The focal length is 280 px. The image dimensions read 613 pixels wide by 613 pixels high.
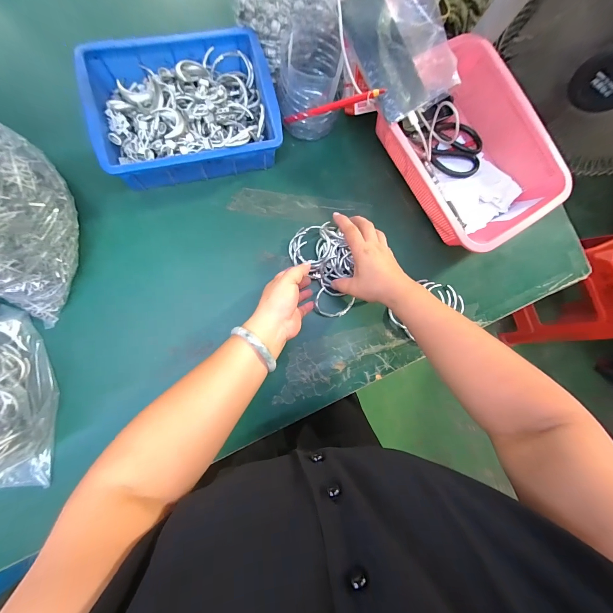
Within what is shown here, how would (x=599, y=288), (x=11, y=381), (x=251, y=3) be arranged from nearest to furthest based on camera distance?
(x=11, y=381) < (x=251, y=3) < (x=599, y=288)

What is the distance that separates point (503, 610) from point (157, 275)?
0.47 meters

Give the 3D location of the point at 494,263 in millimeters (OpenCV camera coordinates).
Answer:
(338, -76, 503)

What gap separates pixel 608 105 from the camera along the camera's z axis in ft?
1.52

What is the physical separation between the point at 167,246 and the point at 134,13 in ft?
1.43

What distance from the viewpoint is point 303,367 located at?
442 millimetres

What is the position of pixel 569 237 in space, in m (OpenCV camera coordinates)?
(0.480, -0.125, 0.511)

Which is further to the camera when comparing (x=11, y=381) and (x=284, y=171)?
(x=284, y=171)

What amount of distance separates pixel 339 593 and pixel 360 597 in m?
0.01

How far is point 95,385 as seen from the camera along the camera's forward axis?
40.3cm

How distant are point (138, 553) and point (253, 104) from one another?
1.717ft

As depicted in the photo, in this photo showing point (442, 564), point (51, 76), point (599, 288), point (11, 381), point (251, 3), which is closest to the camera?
point (442, 564)

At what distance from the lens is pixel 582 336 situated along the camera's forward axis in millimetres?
1038

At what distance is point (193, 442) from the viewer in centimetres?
26.0

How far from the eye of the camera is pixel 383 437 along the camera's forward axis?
1.17 meters

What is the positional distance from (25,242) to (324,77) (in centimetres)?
45.2

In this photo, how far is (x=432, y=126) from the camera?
45.3 centimetres

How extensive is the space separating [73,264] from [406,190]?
518 mm

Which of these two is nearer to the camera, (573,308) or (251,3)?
(251,3)

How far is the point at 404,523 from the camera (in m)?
0.18

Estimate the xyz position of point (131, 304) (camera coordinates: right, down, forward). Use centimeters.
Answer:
(-25.8, -0.3, 41.2)

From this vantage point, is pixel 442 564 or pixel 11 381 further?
pixel 11 381

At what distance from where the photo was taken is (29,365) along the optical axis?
1.236 feet
